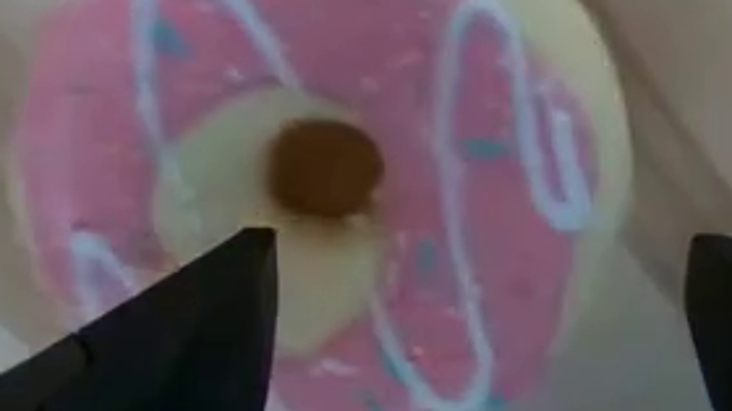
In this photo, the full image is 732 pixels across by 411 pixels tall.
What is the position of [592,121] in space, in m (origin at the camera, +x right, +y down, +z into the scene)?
(0.028, -0.010, 0.102)

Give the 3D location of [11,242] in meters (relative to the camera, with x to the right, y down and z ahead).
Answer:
(-0.058, 0.006, 0.143)

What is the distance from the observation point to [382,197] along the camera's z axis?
105 mm

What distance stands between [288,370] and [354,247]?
19 millimetres

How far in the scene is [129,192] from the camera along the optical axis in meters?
0.101

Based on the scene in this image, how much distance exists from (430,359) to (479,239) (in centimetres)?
1.8

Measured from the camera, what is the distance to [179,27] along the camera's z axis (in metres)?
0.093

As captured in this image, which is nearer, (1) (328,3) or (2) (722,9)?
(1) (328,3)

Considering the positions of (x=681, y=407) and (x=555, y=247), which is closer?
(x=555, y=247)

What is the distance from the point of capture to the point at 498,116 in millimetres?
99

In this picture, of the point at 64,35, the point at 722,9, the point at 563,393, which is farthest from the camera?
the point at 563,393

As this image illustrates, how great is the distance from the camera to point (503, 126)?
9.9 cm

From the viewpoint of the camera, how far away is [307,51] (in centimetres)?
9.5

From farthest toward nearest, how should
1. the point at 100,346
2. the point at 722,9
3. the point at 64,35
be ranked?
the point at 722,9
the point at 64,35
the point at 100,346

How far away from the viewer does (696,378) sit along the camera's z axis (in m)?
0.153

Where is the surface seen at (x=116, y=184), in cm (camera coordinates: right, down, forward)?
(-2.9, -0.3, 10.1)

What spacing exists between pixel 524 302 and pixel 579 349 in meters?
0.046

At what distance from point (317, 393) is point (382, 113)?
0.132 ft

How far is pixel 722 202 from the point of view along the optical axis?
0.451 feet

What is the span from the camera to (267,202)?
0.107m

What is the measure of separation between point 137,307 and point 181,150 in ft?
0.075

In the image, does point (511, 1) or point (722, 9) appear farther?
point (722, 9)
